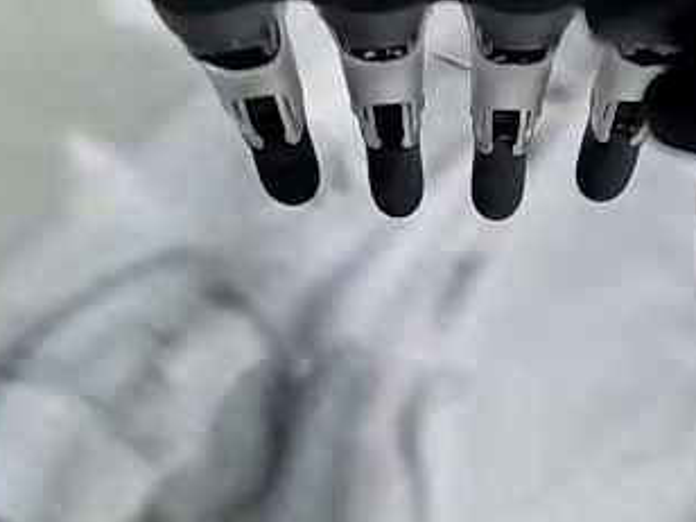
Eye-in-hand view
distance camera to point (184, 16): 11.1 cm
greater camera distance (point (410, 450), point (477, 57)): point (410, 450)
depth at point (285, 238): 25.3 cm
